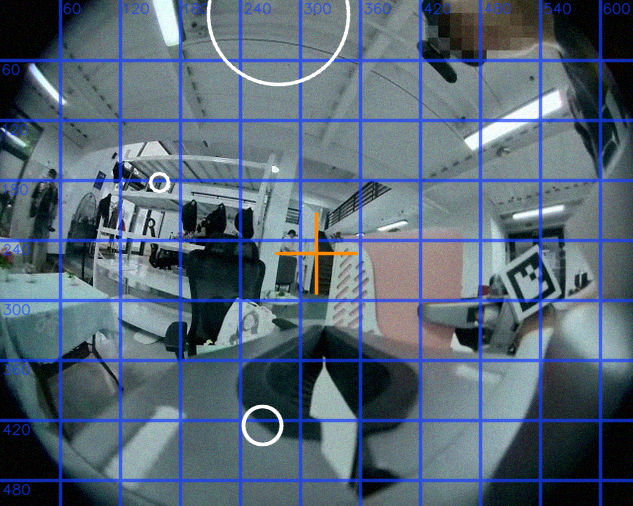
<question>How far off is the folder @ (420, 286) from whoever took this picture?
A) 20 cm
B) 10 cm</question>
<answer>A) 20 cm</answer>
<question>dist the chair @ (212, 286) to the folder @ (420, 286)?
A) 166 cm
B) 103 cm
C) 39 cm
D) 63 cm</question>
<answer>B) 103 cm</answer>
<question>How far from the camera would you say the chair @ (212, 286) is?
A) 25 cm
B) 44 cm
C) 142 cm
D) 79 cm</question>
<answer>D) 79 cm</answer>
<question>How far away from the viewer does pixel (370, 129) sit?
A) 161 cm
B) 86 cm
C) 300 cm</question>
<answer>A) 161 cm</answer>
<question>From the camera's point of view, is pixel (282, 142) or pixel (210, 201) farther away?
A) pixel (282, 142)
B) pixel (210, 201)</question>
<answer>A) pixel (282, 142)</answer>
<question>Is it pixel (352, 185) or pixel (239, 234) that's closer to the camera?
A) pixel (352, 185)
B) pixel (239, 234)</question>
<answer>B) pixel (239, 234)</answer>
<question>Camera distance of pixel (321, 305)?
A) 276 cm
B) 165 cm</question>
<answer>A) 276 cm</answer>
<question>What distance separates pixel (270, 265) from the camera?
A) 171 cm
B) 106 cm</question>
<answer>A) 171 cm</answer>
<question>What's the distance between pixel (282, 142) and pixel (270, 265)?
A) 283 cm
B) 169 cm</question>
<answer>B) 169 cm</answer>
